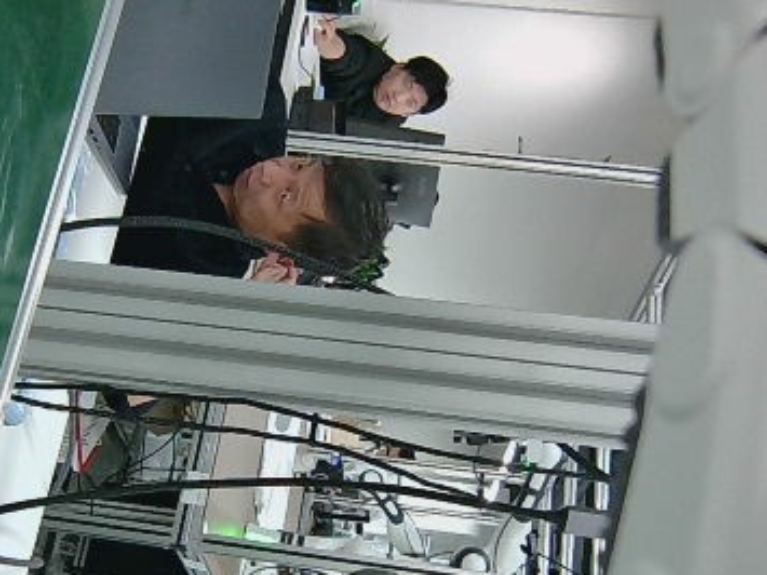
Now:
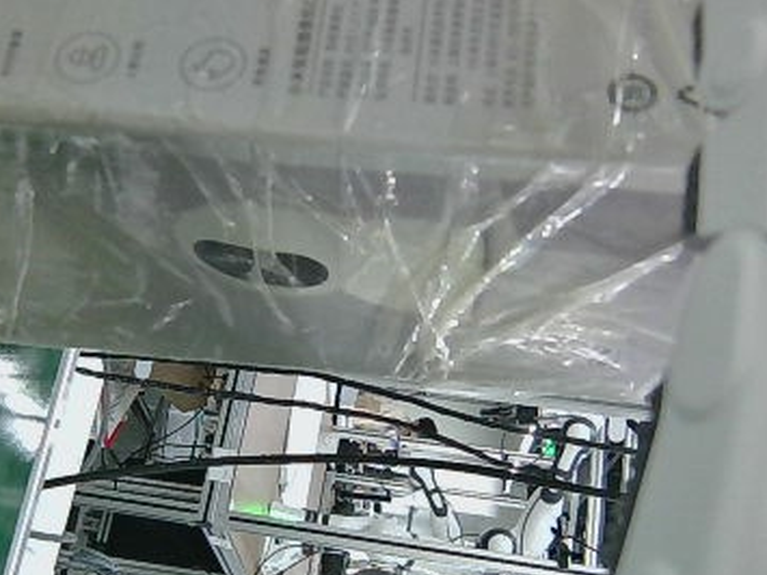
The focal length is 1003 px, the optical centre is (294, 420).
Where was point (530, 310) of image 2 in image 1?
moved
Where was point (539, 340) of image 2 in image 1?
moved
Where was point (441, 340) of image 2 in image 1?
moved
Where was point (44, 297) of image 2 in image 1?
moved
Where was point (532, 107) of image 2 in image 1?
moved
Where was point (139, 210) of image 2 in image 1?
moved
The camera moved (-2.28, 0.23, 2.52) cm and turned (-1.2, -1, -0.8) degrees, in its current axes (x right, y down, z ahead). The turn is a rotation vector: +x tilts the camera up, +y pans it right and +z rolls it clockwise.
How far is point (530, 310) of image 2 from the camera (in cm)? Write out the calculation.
In image 1: it moved, so can't triangulate
Depth: about 18.0 cm
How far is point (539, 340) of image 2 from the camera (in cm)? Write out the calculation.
In image 1: it moved, so can't triangulate
Depth: about 19.1 cm
